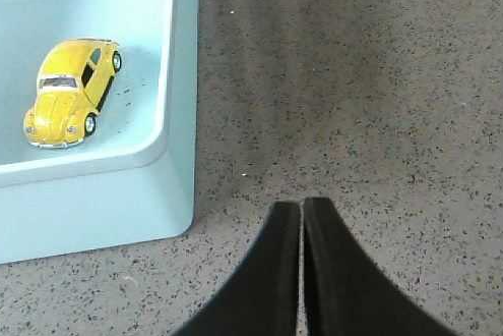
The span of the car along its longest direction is 3.6 inches.
